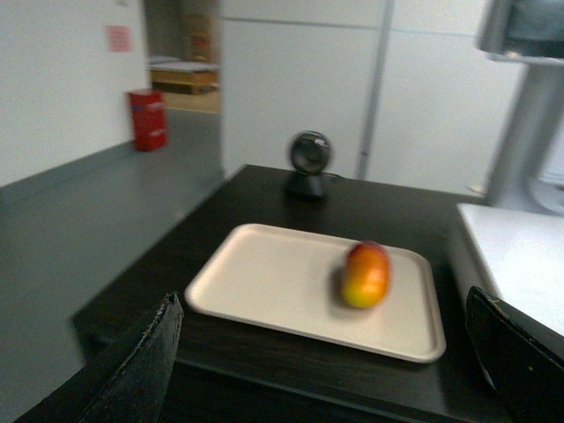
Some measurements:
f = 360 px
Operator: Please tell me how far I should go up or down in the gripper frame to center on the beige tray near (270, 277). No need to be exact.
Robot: 25 cm down
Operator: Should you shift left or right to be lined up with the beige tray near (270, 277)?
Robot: left
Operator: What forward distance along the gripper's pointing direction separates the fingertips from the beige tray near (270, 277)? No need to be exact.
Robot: 31 cm
